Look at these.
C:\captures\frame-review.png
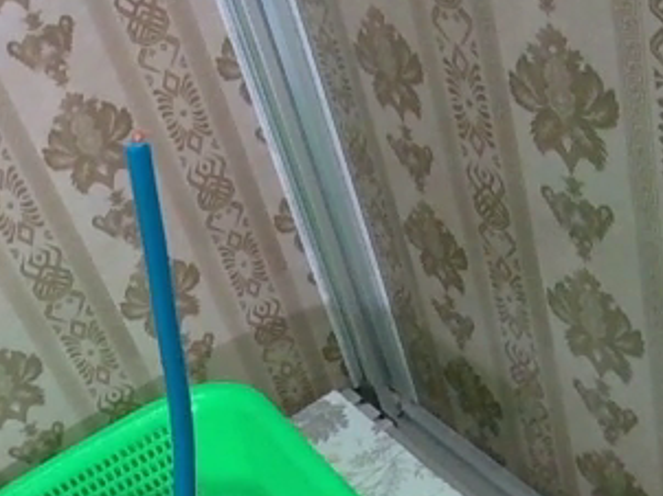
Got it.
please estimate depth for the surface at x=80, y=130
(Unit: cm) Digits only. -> 58.9
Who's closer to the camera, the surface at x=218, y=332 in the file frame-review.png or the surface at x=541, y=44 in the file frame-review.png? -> surface at x=541, y=44 in the file frame-review.png
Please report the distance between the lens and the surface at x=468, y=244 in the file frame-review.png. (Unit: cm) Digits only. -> 57.1
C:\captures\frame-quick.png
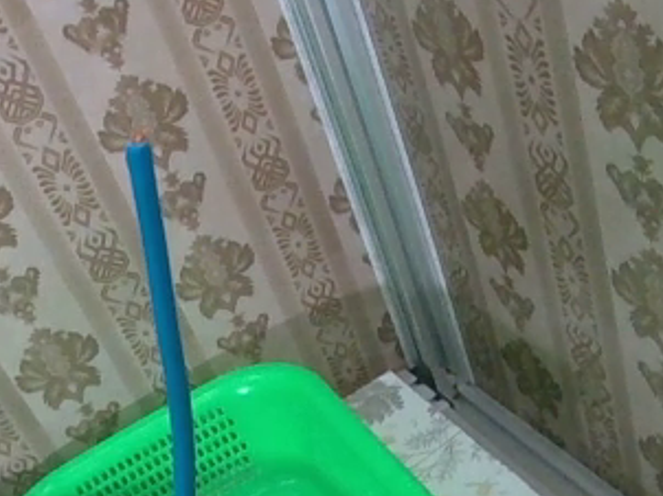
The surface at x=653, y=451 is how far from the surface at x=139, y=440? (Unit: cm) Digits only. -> 35.4
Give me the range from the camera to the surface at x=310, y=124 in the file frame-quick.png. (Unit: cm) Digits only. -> 66.9
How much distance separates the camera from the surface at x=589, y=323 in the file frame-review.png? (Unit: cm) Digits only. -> 50.0
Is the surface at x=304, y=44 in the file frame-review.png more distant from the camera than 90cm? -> nope
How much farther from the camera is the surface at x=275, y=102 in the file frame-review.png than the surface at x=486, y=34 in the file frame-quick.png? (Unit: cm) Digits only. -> 13.3
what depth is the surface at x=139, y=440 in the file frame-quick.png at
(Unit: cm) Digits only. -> 63.1
